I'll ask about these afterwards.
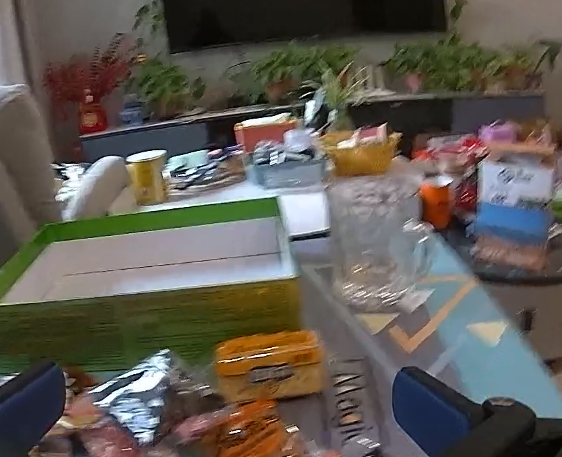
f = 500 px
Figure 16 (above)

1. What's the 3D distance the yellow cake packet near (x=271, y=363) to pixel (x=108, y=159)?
103.8 centimeters
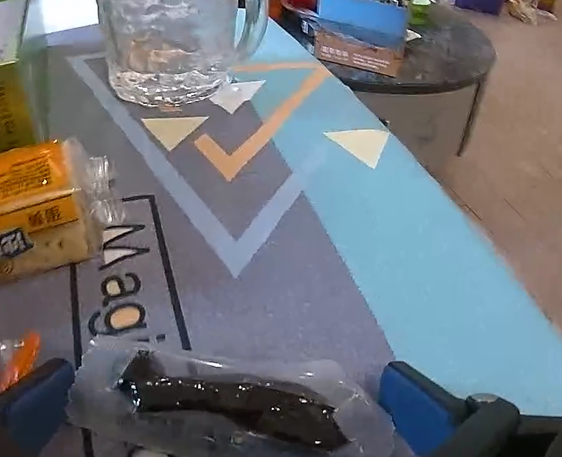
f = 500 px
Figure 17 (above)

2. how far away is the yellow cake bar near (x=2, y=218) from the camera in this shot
15.1 centimeters
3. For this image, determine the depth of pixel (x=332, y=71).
74.7 centimeters
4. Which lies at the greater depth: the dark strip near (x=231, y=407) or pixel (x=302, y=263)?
pixel (x=302, y=263)
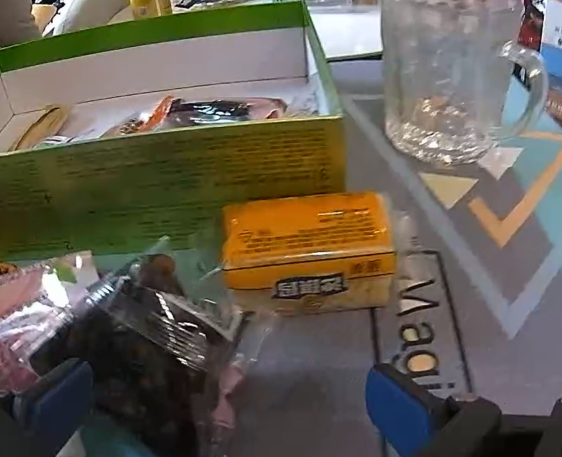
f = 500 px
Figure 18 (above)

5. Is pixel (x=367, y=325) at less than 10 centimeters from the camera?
no
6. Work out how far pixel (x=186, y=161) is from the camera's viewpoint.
21.6 centimeters
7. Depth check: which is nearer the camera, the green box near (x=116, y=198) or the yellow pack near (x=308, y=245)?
the yellow pack
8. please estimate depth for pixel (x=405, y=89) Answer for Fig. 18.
27.6 centimeters
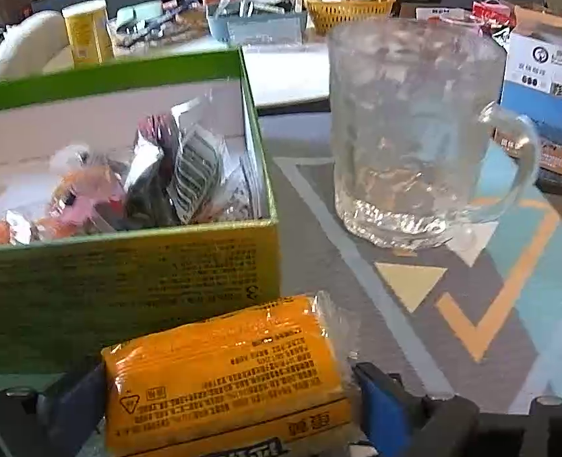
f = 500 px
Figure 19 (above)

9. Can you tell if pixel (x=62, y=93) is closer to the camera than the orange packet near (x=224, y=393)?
no
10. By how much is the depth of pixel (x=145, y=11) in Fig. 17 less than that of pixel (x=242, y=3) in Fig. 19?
64.7 centimeters
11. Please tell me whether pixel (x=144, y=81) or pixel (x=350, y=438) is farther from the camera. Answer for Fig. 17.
pixel (x=144, y=81)
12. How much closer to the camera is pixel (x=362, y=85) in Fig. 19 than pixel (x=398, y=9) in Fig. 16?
228.8 centimeters
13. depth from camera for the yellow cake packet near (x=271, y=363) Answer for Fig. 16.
29.4 centimeters
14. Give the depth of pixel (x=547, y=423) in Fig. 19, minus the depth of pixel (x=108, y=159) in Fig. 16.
-112.8 centimeters
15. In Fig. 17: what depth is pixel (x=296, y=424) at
11.7 centimeters
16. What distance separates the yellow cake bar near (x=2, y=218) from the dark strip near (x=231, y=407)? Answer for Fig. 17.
10.0 centimeters
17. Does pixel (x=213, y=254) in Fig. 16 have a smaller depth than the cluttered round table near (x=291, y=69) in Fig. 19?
yes
